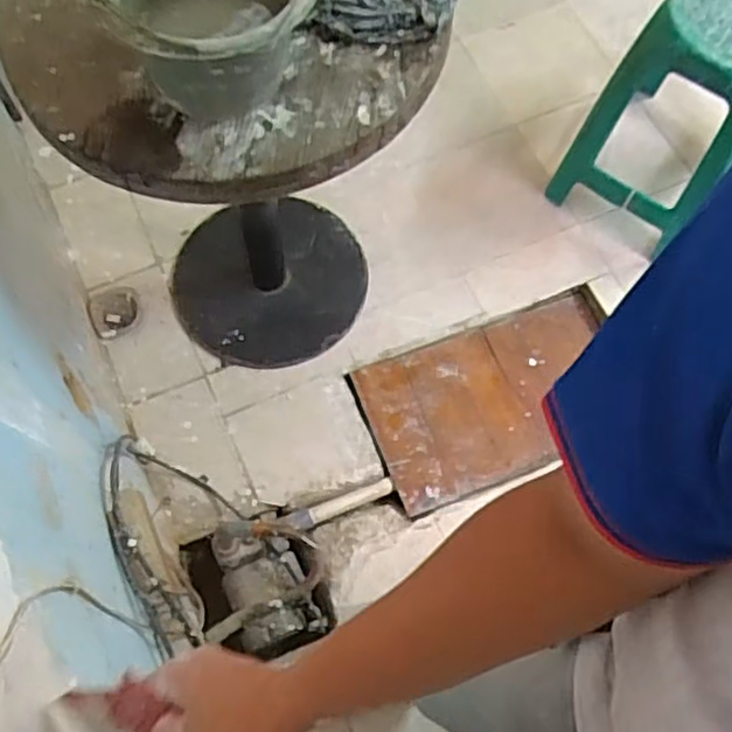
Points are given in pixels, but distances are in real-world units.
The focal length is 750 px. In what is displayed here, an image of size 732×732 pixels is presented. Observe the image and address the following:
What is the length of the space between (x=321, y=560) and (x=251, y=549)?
140 millimetres

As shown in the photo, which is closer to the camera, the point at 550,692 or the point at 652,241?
the point at 550,692

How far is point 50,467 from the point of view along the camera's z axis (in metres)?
0.84

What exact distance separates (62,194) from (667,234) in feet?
4.41

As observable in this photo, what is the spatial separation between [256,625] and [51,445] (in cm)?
64.1

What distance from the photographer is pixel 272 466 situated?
4.890 ft

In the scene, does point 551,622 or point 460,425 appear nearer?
point 551,622

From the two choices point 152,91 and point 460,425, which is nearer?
point 152,91

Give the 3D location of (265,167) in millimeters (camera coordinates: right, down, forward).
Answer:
(-118, -231, 883)

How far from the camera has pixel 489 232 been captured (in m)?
1.72

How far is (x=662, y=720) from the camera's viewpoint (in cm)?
38.1

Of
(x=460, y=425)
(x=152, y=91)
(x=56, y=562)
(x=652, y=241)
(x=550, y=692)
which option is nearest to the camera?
(x=550, y=692)

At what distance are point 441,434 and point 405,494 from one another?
0.469ft

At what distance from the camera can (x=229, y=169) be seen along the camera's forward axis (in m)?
0.88

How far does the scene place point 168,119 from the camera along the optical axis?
92.1 cm

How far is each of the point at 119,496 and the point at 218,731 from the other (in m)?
0.69

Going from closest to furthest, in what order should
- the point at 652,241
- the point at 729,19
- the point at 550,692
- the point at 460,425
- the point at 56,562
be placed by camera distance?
the point at 550,692, the point at 56,562, the point at 729,19, the point at 460,425, the point at 652,241

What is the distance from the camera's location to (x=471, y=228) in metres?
1.72

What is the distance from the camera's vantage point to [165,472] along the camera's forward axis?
1.46 metres

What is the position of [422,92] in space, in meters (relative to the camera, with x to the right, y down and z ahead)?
(0.067, -0.333, 0.944)

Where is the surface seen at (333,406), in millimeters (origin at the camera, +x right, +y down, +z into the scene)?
(-68, 85, 1537)

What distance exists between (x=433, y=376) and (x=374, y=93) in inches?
29.59

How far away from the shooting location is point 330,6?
96.6 centimetres
